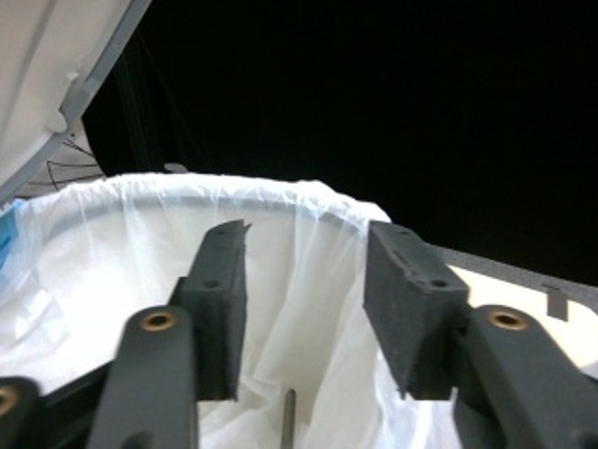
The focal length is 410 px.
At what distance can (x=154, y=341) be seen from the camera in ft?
0.20

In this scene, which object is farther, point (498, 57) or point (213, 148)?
point (213, 148)

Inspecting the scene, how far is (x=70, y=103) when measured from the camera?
20.5 centimetres

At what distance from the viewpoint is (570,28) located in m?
0.95

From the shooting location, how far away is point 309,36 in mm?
1160

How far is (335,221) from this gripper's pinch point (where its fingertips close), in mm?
118

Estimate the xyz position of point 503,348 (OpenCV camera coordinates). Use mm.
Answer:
(31, 19, 64)

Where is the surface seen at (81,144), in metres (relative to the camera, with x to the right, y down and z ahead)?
(-1.040, -0.379, 1.868)

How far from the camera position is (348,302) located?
0.760 ft

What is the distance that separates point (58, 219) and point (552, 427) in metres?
0.24

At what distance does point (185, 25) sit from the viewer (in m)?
1.28

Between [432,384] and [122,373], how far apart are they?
58 mm

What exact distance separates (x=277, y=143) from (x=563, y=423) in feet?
4.61

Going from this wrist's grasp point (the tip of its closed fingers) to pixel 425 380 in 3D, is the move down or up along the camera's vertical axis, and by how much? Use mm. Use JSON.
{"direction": "down", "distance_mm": 23}

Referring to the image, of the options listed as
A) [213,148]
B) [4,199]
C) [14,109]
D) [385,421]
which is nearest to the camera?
[385,421]

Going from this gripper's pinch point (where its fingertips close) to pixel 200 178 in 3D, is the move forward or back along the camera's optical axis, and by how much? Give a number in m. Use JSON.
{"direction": "forward", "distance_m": 0.133}

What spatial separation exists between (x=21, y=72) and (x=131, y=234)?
12.5 cm

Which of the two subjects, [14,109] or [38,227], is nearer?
[14,109]

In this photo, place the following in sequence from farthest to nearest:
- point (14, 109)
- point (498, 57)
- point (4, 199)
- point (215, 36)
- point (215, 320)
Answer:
point (215, 36), point (498, 57), point (4, 199), point (14, 109), point (215, 320)

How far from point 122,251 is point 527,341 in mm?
248

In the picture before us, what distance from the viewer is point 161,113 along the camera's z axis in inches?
60.12

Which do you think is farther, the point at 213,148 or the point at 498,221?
the point at 213,148

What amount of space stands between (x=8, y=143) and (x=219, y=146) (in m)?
1.38

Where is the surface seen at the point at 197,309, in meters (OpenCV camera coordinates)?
(-0.019, 0.015, 0.073)

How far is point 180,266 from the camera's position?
0.28m

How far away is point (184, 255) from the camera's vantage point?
0.896 ft

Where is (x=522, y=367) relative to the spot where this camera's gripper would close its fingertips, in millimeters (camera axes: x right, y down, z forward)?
(30, 13, -54)
